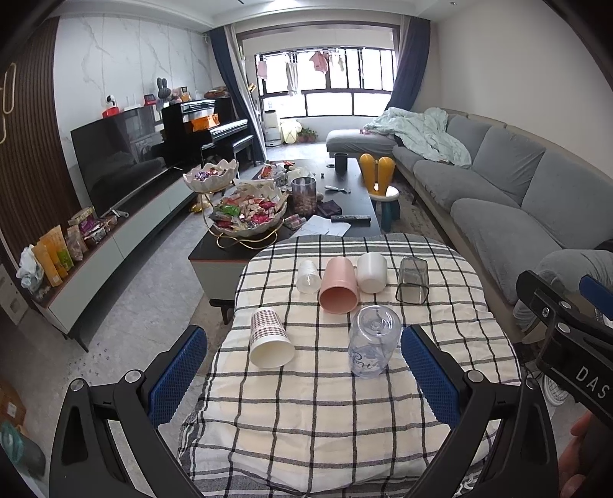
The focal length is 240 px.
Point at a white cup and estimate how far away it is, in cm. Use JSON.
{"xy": [371, 272], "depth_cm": 45.4}
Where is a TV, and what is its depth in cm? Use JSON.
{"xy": [118, 149], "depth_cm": 127.4}
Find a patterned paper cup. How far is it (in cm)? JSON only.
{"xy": [273, 350], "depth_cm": 34.4}
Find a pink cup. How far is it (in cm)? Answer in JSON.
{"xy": [339, 294], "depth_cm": 44.4}
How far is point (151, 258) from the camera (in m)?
1.516
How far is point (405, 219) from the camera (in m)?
1.641
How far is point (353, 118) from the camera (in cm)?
392.7
